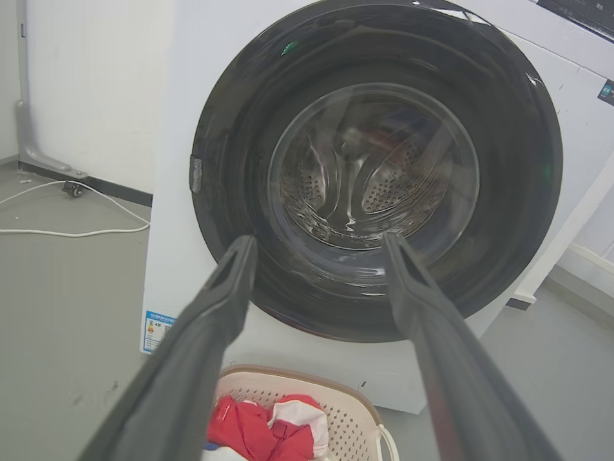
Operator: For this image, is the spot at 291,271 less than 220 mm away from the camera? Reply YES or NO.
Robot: NO
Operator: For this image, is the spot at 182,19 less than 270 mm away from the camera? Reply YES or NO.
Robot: NO
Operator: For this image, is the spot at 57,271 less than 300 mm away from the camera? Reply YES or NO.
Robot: NO
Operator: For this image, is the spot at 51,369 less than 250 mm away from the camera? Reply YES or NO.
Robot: NO
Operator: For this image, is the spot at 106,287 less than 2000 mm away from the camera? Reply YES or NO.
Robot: YES
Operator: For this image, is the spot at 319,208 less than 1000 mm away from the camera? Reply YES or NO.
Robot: YES
